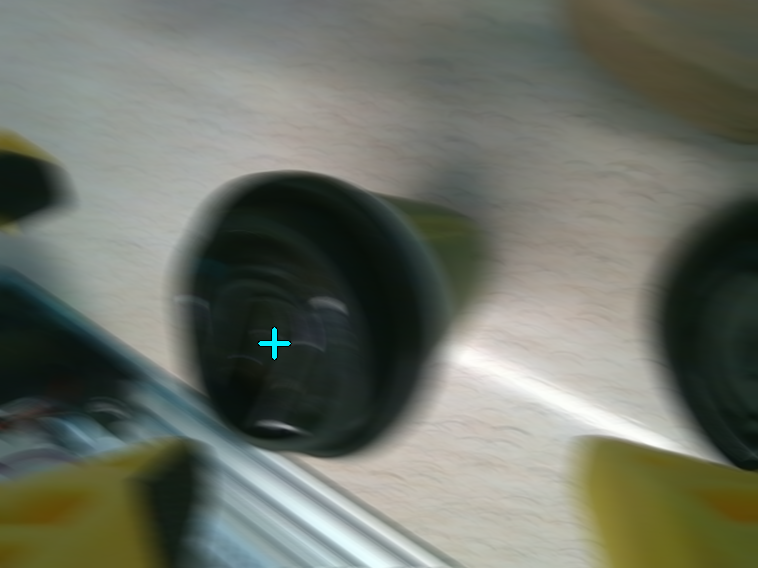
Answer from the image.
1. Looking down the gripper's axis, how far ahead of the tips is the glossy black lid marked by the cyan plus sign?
44 mm.
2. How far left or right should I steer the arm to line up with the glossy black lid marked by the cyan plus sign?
Left: 32 mm.
